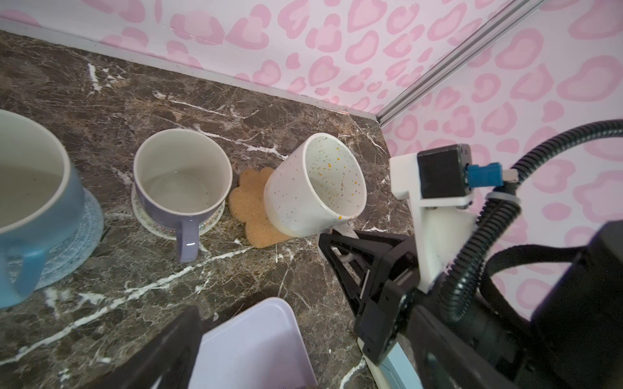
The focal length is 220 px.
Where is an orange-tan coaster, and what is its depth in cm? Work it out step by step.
Location: (247, 211)
Endpoints: (246, 169), (266, 246)
Apparent size = sqrt((266 - 246)**2 + (246 - 169)**2) = 80 px
Actual size ~ 11.8 cm
Depth = focal length * actual size / apparent size = 220 * 11.8 / 80 = 32.5 cm
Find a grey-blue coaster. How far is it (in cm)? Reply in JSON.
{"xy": [68, 255], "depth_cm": 21.2}
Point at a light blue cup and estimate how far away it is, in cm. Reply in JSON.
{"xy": [50, 209], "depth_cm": 14.4}
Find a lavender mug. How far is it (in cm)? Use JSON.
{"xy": [182, 166], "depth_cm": 28.1}
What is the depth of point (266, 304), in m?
0.297
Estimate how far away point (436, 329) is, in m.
0.077
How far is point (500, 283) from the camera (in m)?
0.505
